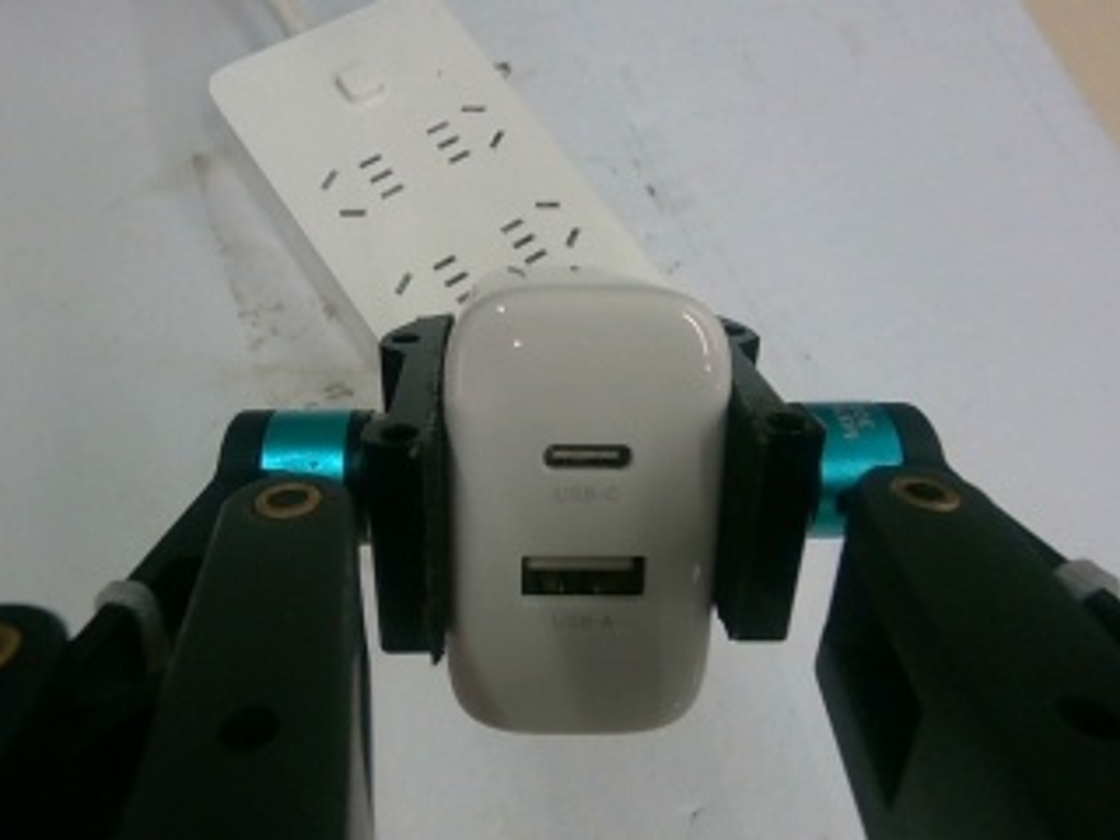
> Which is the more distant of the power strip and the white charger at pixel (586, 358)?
The power strip
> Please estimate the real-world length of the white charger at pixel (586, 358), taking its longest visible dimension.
About 5.9 centimetres
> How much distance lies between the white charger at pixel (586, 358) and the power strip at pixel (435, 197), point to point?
About 16.1 centimetres
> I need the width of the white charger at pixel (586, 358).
About 3.3 centimetres
